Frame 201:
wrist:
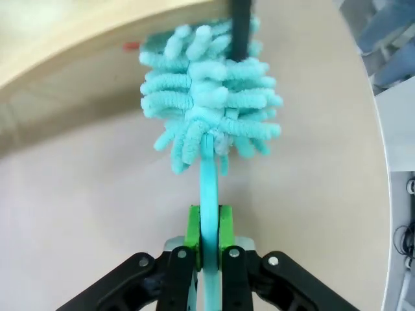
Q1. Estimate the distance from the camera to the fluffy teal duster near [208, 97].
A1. 0.105 metres

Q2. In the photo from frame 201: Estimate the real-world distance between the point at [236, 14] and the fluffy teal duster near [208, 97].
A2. 0.044 metres

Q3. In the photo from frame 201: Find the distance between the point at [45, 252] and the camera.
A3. 0.255 metres

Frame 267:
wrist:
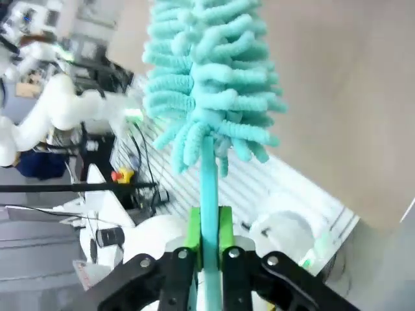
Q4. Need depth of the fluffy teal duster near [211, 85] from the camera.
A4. 0.107 metres

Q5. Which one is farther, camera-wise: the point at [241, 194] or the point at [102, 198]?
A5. the point at [102, 198]

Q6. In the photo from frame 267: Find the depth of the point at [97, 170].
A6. 1.080 metres

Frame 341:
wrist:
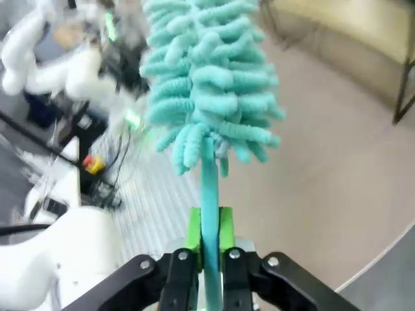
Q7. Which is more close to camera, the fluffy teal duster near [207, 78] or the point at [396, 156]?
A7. the fluffy teal duster near [207, 78]

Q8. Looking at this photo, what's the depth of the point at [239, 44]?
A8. 0.101 metres

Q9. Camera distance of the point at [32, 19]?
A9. 0.560 metres

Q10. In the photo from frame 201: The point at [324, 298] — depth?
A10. 0.069 metres

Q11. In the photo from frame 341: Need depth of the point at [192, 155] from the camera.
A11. 0.109 metres

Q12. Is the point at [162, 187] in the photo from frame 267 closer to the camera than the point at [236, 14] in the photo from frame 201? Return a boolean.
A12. false

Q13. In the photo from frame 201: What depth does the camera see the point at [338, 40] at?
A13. 0.240 metres

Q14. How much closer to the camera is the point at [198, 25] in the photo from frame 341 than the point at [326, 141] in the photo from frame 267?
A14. 0.268 metres

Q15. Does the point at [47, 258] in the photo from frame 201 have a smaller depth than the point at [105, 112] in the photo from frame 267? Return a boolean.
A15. true

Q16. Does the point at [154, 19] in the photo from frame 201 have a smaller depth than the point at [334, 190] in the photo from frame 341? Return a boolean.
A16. true

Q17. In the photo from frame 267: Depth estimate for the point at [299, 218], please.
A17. 0.528 metres

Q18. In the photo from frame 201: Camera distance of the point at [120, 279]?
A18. 0.086 metres

